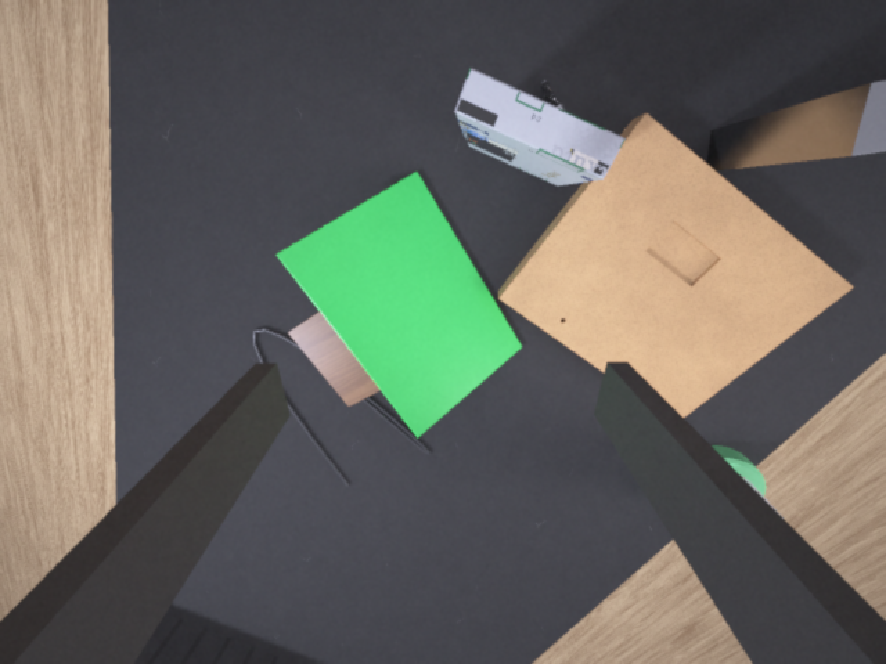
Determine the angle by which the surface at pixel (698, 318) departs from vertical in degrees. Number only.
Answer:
90
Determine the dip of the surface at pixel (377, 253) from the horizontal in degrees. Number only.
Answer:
35
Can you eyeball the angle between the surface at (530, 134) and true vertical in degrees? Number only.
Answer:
89
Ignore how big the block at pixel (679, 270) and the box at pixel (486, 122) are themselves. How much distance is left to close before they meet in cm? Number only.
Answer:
1.4
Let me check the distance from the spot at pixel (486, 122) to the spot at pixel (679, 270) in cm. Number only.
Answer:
19.4
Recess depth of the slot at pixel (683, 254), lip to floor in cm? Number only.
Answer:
0.4
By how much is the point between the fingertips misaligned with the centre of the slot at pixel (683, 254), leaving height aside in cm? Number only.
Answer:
15.5
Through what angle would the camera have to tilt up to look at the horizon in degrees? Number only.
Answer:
66
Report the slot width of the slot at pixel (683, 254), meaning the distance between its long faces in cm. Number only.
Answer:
2.6
